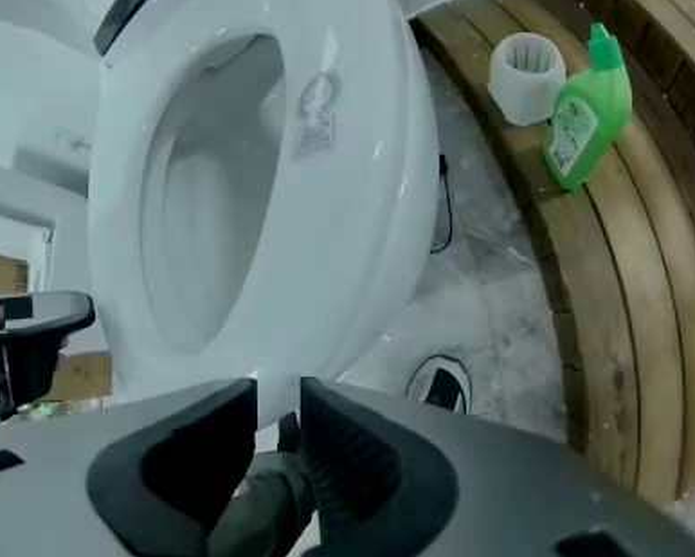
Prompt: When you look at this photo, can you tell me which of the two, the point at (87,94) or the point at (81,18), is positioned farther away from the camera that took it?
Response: point at (87,94)

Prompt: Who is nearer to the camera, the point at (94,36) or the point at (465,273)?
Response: point at (94,36)

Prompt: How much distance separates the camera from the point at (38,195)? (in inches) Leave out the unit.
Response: 18.3

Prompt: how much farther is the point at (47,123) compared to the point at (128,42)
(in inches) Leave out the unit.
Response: 7.4

